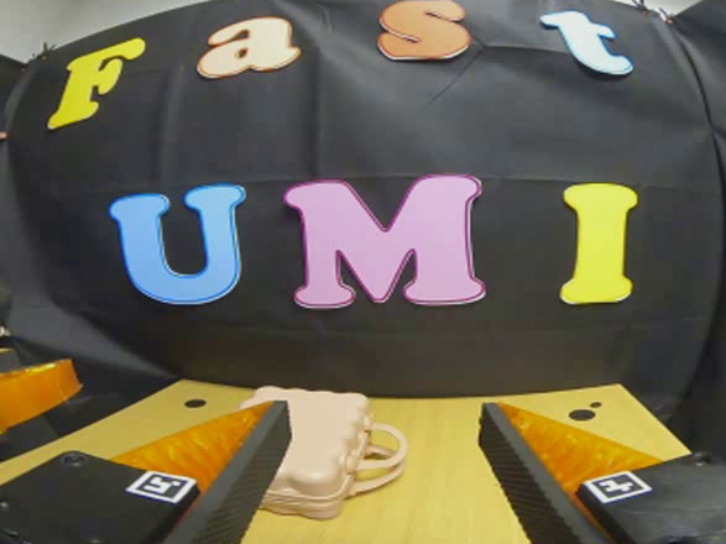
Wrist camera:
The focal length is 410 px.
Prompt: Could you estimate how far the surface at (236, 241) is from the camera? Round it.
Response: 31 inches.

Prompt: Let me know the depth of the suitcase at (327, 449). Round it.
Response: Around 19 inches.

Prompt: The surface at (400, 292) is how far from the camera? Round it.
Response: It's 30 inches away.

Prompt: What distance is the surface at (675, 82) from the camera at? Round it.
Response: Its depth is about 26 inches.

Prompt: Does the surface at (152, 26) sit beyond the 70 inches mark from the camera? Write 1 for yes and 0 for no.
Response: 0

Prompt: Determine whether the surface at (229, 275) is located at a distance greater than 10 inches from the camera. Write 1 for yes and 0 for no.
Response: 1

